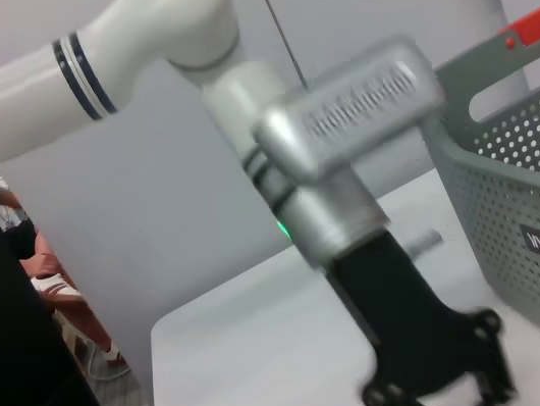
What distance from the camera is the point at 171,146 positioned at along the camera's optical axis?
0.784 metres

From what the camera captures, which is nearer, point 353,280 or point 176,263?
point 353,280

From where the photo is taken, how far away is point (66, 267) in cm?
81.3

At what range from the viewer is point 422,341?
1.185 ft

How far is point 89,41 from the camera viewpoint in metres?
0.432

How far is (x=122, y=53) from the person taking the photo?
1.409 ft

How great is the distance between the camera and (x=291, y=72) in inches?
31.12

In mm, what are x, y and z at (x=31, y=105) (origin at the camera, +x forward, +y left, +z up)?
(436, 168, 68)

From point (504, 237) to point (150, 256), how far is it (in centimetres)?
50.3

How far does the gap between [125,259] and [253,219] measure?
0.178 m

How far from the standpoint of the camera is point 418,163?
0.859m

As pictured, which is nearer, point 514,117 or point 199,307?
point 514,117

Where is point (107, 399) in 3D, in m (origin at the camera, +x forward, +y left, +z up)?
(2.219, 0.585, -0.707)

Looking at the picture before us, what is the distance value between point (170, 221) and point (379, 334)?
494 mm

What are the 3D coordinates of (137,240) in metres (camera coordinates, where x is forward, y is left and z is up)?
(0.813, 0.176, -0.049)

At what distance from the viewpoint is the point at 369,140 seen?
0.344 m

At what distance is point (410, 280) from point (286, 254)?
1.436 feet

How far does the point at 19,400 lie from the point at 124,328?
172mm

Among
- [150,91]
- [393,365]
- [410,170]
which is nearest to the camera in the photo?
[393,365]

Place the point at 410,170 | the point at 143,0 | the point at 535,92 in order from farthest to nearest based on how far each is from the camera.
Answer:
the point at 410,170 → the point at 535,92 → the point at 143,0

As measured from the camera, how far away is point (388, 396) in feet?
1.166

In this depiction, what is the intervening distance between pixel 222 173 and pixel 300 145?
18.67 inches

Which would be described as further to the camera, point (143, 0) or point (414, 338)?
point (143, 0)
